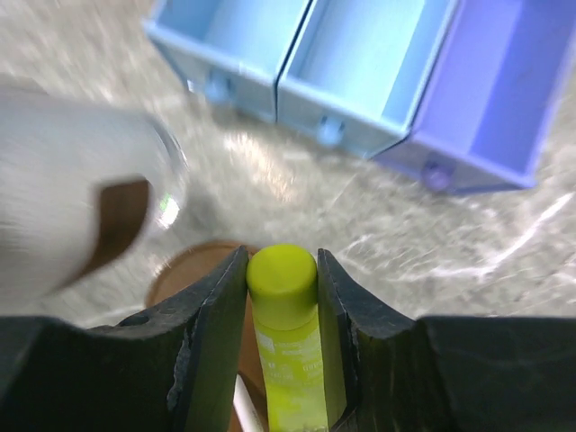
Please tell me the depth of the toothpaste located at (290, 361) as seen from the camera. I need it in inches. Approximately 5.9 inches
How far away does the spot at pixel (510, 69) sit from the point where this was shot (inches)? Approximately 10.0 inches
Determine the distance from the toothpaste located at (290, 361) to the spot at pixel (516, 45). I need it in inches. Approximately 10.7 inches
is the spot at pixel (352, 336) closer than 6 inches to the camera
Yes or no? Yes
What's the length of the vector from the spot at pixel (350, 400) to the spot at pixel (438, 90) (inches)? Approximately 10.2 inches
What depth would a depth sensor at the camera report for the spot at pixel (465, 80) (inches)? Approximately 10.5 inches
So which is further, the spot at pixel (516, 45) or the spot at pixel (350, 400)? The spot at pixel (516, 45)
From where this photo was taken, how far away is the spot at pixel (488, 53) (inches)? Approximately 10.6 inches
